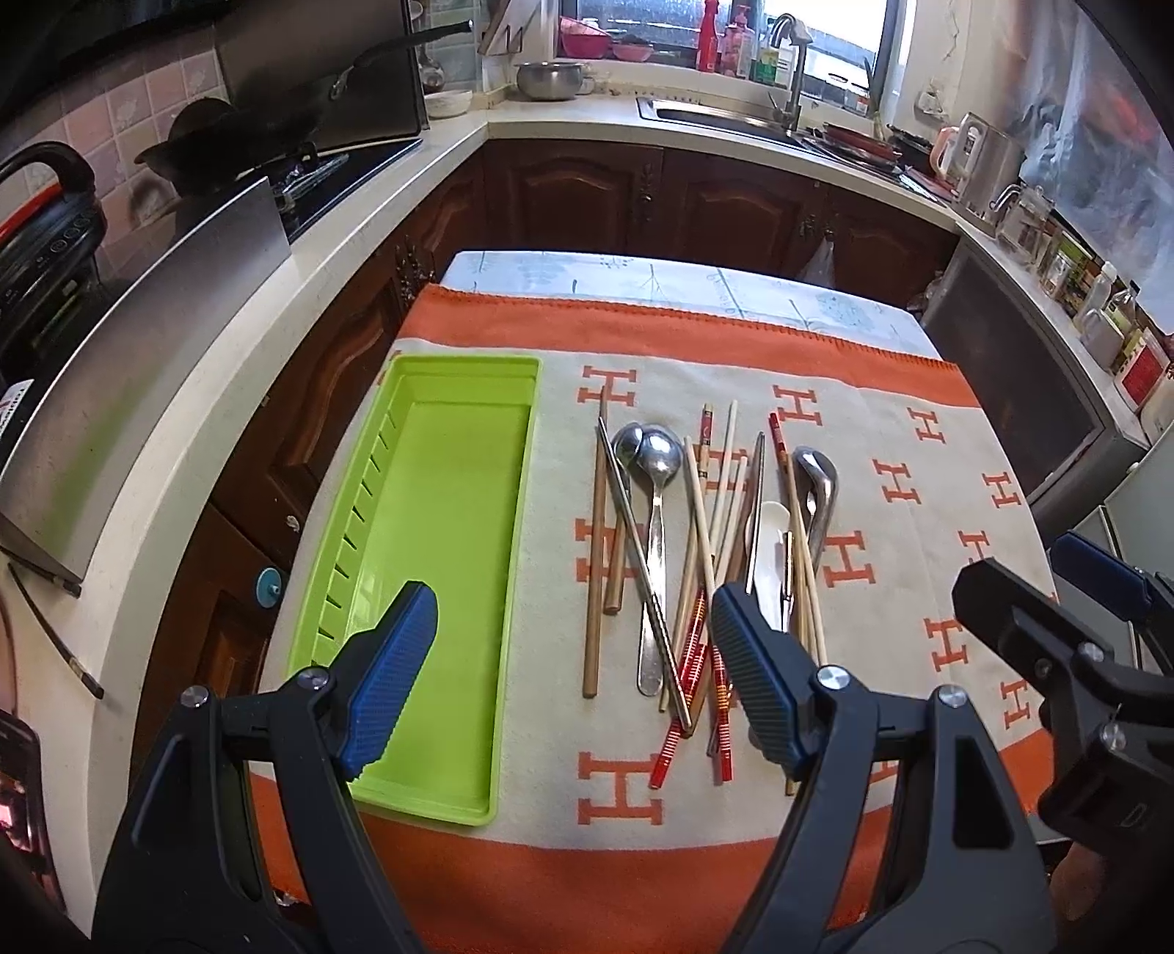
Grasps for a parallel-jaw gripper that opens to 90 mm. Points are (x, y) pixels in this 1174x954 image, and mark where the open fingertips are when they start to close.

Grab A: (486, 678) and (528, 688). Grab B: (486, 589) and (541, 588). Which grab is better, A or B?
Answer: A

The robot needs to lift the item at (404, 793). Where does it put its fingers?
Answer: [[466, 693], [548, 694]]

